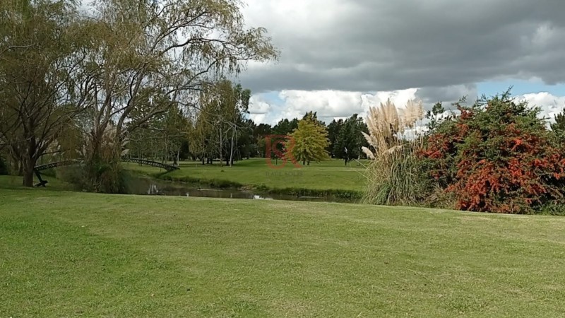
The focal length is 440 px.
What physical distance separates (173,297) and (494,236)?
172 inches

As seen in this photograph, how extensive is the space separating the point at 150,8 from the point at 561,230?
1482 cm

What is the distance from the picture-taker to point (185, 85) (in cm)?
1650

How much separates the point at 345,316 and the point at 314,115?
168 feet

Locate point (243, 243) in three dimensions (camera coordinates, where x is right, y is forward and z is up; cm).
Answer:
(-47, 530, -102)

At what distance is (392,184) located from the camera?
431 inches

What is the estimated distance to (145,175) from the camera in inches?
1423

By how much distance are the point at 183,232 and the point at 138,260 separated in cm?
134

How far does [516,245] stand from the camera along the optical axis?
5266 mm

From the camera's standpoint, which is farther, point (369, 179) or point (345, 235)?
point (369, 179)

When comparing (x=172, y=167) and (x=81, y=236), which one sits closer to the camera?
(x=81, y=236)

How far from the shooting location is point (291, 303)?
3.40 meters

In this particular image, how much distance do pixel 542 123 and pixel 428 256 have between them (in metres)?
7.04

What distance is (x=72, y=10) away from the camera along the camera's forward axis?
1469cm

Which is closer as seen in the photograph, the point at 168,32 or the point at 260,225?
the point at 260,225

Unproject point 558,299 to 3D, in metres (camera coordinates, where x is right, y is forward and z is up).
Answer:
(2.19, 3.48, -1.11)

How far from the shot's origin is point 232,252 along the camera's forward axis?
4.85m

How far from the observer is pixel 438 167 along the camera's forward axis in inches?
421

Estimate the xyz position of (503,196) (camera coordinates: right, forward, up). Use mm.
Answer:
(4773, 9484, -802)

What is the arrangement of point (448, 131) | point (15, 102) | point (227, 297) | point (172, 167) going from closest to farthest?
1. point (227, 297)
2. point (448, 131)
3. point (15, 102)
4. point (172, 167)

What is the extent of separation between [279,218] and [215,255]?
2.57 meters

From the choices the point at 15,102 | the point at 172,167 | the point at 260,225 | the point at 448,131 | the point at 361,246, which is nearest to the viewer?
the point at 361,246

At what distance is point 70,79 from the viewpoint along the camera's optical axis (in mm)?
15039
